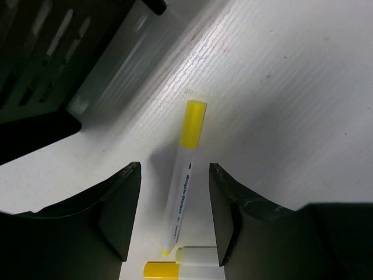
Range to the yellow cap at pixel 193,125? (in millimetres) 151 millimetres.
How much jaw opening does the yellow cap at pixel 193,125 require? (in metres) 0.012 metres.
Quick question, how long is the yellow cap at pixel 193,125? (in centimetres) 3.3 centimetres.
